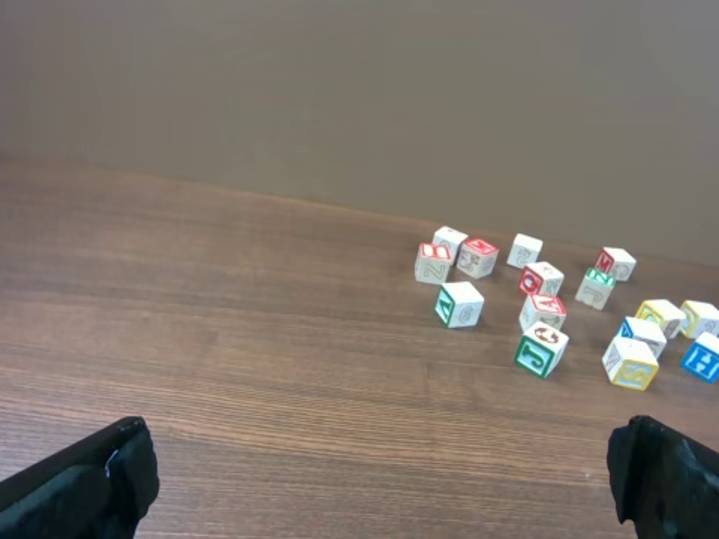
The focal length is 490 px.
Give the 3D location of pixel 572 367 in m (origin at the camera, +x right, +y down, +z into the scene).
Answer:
(0.179, 0.082, 0.394)

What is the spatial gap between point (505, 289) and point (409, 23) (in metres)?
0.299

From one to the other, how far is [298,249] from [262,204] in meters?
0.108

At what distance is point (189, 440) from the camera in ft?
0.931

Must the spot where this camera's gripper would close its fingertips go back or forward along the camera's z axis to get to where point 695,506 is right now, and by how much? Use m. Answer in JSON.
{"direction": "back", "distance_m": 0.023}

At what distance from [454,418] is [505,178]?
364 millimetres

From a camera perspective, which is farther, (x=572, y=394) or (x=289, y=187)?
(x=289, y=187)

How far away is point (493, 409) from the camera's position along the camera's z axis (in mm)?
339

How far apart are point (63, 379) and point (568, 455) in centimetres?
32.5

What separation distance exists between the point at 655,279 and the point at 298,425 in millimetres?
492

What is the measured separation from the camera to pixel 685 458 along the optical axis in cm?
7.4

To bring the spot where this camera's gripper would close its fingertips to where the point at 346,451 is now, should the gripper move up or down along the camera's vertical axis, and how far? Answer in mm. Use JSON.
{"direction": "down", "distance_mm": 75}

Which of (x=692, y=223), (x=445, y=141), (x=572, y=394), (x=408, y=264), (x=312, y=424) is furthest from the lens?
(x=692, y=223)

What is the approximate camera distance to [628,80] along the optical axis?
53.1 centimetres

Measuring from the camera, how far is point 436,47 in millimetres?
523

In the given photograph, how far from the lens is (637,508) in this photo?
0.090m

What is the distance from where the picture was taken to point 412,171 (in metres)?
0.595

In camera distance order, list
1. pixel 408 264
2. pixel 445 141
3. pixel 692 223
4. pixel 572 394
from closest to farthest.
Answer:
pixel 572 394 < pixel 408 264 < pixel 445 141 < pixel 692 223

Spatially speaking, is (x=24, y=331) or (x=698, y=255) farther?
(x=698, y=255)

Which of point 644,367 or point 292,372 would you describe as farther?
point 644,367

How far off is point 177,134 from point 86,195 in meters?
0.124

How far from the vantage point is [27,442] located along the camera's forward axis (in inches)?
10.55

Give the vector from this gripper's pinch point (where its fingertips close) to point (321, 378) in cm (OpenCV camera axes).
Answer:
(-3.2, 4.2, 24.8)

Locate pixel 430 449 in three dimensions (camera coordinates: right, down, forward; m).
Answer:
(0.045, 0.113, 0.302)

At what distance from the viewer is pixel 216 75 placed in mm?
547

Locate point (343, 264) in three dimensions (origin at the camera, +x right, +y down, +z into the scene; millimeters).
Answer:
(-15, -5, 483)

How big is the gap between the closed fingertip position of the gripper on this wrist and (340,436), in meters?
0.218
